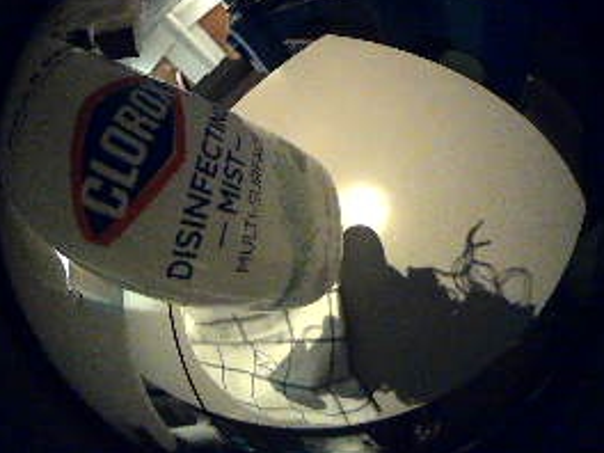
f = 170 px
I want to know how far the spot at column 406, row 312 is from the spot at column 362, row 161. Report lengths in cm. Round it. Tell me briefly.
approx 20 cm
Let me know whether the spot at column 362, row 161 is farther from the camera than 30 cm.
No
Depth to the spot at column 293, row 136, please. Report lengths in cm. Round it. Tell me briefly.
30 cm from the camera.
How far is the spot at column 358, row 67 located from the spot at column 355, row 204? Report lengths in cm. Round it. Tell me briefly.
Around 32 cm.
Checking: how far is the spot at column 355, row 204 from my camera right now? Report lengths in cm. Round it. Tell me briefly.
The depth is 22 cm.
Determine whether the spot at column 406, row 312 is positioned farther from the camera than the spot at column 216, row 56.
No
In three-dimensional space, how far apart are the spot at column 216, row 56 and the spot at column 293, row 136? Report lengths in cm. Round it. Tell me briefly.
Looks like 569 cm.
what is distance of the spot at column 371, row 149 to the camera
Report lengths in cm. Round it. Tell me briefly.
It's about 22 cm away.
